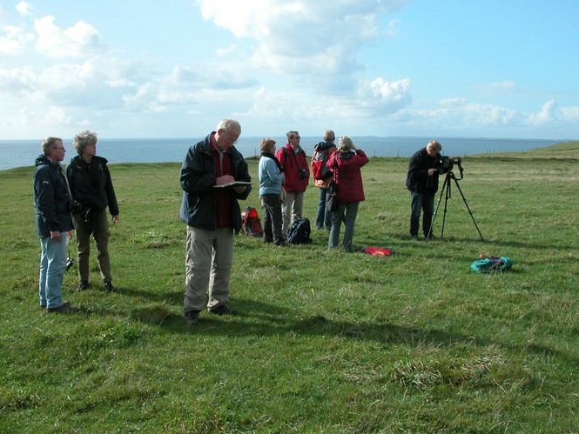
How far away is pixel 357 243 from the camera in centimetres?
1200

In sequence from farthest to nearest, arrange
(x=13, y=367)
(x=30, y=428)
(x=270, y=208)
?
(x=270, y=208)
(x=13, y=367)
(x=30, y=428)

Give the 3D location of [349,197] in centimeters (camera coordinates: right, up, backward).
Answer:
(123, 39, -1067)

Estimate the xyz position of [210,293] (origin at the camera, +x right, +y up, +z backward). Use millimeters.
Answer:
(-1099, -1062, -7232)

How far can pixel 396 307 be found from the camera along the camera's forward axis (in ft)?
23.8

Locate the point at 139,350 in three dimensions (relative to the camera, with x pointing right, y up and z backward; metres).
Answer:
(-1.70, -1.52, -5.93)

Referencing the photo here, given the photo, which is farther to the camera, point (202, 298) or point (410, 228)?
point (410, 228)

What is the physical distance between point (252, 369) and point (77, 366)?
190 centimetres

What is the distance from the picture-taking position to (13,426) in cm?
447

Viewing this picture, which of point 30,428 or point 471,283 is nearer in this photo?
point 30,428

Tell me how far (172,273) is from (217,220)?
3.03 m

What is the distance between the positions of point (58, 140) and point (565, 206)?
631 inches

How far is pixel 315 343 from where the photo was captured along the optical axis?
19.8 feet

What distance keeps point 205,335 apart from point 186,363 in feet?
2.77

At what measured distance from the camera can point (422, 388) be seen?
4.91 metres

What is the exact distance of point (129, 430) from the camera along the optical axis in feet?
14.3

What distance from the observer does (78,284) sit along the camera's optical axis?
8.52 metres

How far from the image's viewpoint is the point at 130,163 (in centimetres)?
4963

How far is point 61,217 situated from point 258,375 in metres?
3.95

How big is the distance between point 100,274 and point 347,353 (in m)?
5.56

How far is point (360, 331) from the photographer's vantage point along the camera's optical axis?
6.36 m

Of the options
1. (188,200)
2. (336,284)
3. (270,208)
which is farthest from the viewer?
(270,208)

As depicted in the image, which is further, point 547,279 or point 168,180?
point 168,180
